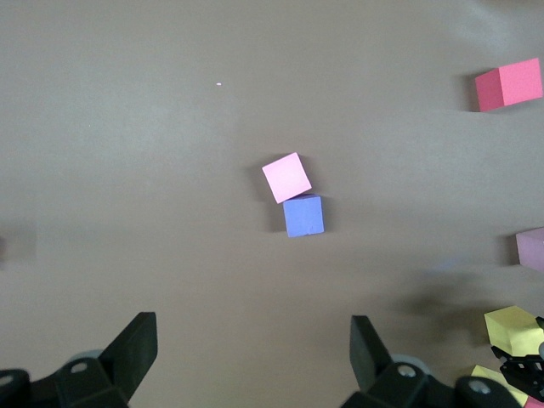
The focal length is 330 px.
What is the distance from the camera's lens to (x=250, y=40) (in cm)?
54.9

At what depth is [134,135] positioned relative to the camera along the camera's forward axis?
56.8 cm

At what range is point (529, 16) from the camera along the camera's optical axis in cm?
54.7

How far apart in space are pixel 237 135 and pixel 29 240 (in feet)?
1.391

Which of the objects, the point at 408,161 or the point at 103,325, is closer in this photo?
the point at 408,161

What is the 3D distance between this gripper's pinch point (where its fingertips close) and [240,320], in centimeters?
47.5

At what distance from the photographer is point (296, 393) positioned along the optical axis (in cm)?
63.3

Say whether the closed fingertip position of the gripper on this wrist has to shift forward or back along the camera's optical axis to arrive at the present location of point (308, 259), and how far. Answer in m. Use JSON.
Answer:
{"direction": "forward", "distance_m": 0.434}

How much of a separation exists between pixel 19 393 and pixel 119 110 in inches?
21.68

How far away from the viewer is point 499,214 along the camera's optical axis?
1.937ft

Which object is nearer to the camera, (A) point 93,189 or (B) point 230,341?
(A) point 93,189

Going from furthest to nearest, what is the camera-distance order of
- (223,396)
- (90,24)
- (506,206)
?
1. (223,396)
2. (506,206)
3. (90,24)

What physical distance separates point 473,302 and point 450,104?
0.364m

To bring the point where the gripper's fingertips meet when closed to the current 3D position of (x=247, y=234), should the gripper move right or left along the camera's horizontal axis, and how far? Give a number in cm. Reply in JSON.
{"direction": "left", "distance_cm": 3.8}

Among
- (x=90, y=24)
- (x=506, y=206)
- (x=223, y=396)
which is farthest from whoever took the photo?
(x=223, y=396)

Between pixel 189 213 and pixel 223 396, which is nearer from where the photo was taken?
pixel 189 213

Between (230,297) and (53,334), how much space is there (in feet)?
1.126

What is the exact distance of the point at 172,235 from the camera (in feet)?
1.940

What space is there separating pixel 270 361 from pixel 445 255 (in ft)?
1.253

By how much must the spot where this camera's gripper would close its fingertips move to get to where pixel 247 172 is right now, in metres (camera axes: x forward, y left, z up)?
(0.413, 0.037, 0.123)

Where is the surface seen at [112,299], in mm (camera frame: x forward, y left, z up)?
(607, 300, -170)

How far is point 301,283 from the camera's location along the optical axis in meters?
0.604

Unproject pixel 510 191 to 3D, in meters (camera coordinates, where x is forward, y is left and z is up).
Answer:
(0.585, -0.422, 0.029)

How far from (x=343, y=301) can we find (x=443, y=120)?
1.203 feet

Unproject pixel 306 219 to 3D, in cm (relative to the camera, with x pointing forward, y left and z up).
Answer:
(52.9, -5.1, -1.9)

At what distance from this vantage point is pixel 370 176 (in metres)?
0.579

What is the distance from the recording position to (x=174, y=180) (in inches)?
22.78
